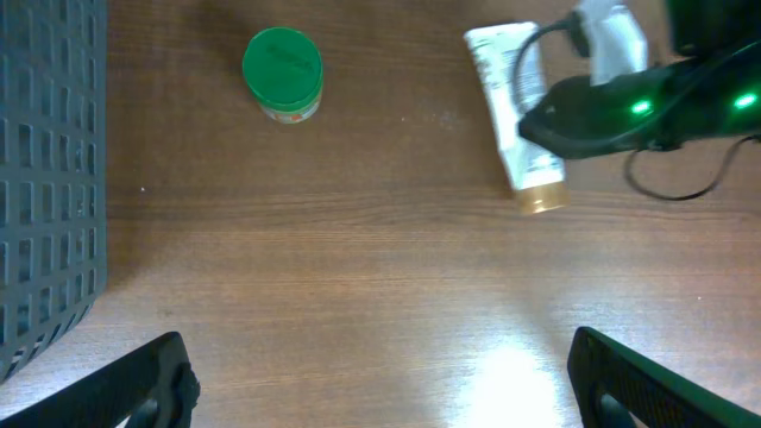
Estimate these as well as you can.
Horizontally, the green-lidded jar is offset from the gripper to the left.
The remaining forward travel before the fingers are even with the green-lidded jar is twenty-eight centimetres.
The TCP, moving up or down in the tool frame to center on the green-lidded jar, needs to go five centimetres up.
